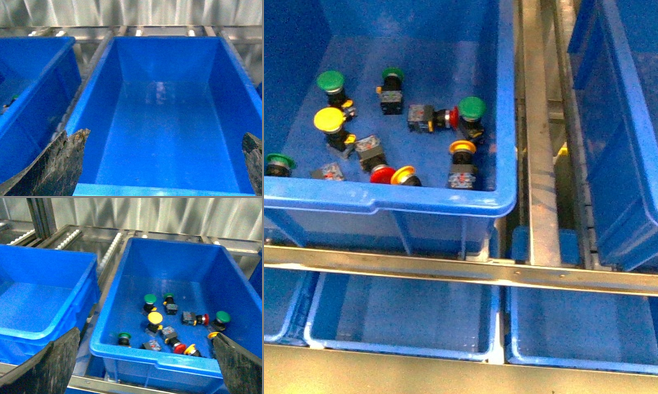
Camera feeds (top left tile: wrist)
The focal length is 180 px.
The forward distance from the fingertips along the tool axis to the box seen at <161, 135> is 316 millimetres.
